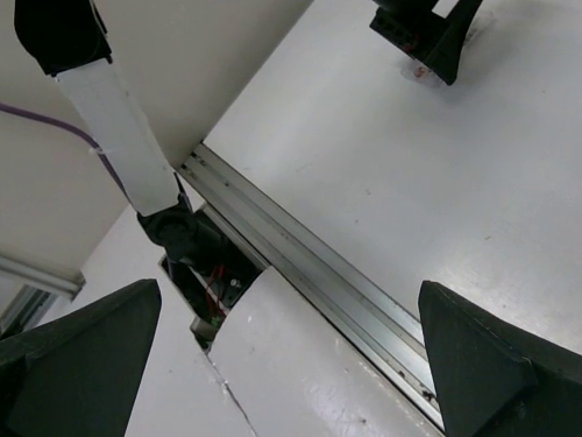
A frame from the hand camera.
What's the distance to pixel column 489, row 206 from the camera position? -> 47.0 cm
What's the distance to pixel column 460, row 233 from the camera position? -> 47.6 cm
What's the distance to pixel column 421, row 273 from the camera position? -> 48.3 cm
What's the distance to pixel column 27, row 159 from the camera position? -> 75.6 cm
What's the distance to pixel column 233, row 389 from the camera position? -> 56.0 cm
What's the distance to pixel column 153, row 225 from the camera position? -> 56.5 cm
